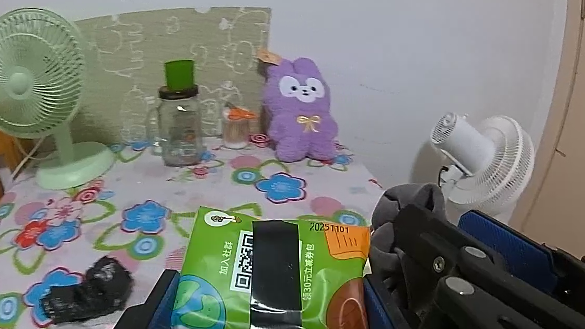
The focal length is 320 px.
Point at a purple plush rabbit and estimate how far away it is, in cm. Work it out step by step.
Pixel: (302, 112)
Opposite edges: (270, 115), (329, 106)
Span in the image = √((329 - 270)² + (115 - 106)²) = 60 px
True span ≈ 11.6 cm
Distance from the camera = focal length × true span / span in the image = 320 × 11.6 / 60 = 61.9 cm
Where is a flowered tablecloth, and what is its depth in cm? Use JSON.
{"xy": [140, 193], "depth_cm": 48.9}
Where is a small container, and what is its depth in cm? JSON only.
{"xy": [237, 128], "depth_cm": 61.9}
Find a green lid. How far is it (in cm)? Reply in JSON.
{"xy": [179, 75], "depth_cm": 49.8}
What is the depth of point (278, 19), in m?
0.60
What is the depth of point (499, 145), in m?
0.63
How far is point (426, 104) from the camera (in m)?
0.77
